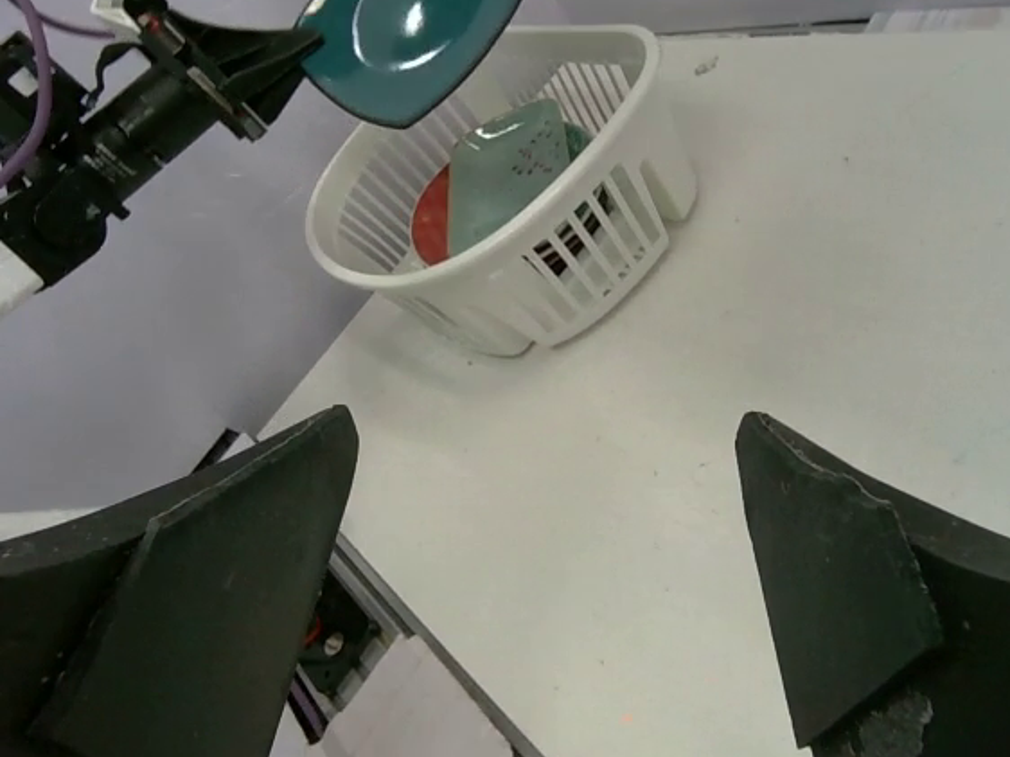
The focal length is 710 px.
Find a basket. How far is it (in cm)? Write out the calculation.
Position in the image: (561, 265)
Edges: (375, 290), (663, 104)
Apparent size = √((663 - 375)² + (290 - 104)²) = 343 px
Real size ≈ 28.5 cm
Distance = focal length × real size / apparent size = 710 × 28.5 / 343 = 59.0 cm
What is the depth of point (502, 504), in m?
0.602
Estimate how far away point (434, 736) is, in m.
0.510
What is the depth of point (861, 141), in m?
0.624
